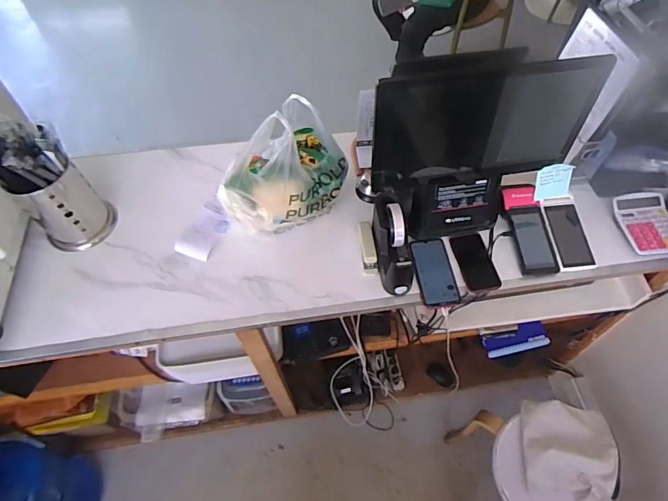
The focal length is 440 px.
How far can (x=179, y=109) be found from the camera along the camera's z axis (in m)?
2.54

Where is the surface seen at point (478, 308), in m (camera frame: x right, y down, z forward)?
(0.373, 0.146, 1.106)

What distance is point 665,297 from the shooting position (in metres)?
0.99

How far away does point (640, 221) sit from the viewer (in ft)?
3.01

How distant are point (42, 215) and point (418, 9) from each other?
183.6cm

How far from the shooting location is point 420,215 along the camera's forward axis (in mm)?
886

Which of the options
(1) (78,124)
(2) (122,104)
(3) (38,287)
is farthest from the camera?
(2) (122,104)

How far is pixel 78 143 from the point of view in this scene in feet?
6.62

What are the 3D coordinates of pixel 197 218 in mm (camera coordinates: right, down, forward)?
(-293, -72, 980)

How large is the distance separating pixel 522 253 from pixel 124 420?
1101 mm

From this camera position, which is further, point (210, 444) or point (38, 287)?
point (210, 444)

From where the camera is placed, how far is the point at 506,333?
119.7 centimetres

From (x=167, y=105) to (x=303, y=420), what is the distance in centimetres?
190.5

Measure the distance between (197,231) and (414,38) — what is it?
1.66m

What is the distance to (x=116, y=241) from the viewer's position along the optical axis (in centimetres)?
96.2

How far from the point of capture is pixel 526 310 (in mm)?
1093

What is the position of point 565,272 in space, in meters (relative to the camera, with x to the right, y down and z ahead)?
(0.477, 0.044, 0.876)

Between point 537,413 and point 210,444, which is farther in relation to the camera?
point 210,444

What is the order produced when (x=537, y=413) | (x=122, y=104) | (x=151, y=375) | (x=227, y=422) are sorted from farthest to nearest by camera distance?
(x=122, y=104) → (x=227, y=422) → (x=151, y=375) → (x=537, y=413)

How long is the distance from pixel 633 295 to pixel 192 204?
1067mm

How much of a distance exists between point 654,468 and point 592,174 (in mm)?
792

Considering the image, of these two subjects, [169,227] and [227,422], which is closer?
[169,227]

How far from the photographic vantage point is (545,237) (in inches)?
35.90
